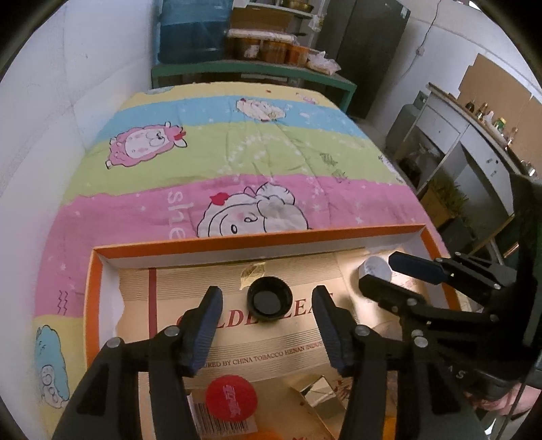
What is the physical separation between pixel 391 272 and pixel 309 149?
0.19 metres

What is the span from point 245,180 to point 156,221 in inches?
3.74

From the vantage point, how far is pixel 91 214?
14.9cm

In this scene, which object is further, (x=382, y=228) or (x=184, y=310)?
(x=382, y=228)

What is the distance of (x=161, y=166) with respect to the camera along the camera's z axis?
0.20 meters

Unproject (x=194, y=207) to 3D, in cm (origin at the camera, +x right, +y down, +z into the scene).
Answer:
(-6.6, -2.6, 17.5)

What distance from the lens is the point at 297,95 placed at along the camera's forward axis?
1.342 ft

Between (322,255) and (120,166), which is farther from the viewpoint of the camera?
(120,166)

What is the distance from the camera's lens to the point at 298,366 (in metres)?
0.12

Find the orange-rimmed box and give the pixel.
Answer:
(257, 239)

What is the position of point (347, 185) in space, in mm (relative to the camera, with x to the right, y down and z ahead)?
(97, -62, 236)

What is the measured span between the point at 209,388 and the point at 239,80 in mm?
1035

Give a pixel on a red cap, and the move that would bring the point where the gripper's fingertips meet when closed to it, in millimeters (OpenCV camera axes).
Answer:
(231, 399), offset (-20, 54, -44)

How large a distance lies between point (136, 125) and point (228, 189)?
220mm

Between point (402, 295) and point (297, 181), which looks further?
point (297, 181)

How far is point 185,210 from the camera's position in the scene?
17.2 centimetres

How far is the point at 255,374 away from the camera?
11.0 centimetres

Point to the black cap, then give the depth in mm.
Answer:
[269,298], 139 mm

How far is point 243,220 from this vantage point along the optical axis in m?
0.18

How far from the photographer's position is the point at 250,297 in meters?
0.13
